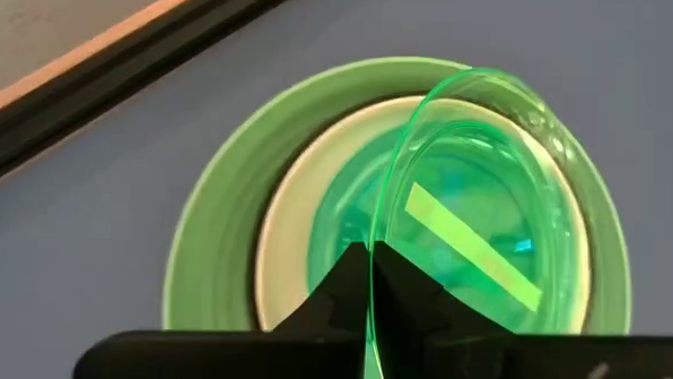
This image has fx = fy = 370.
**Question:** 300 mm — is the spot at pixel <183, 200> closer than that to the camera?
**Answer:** Yes.

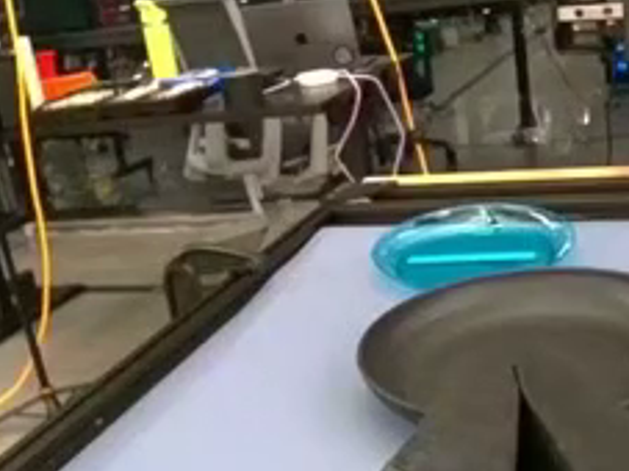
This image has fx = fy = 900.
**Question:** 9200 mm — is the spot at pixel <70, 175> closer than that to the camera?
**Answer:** Yes.

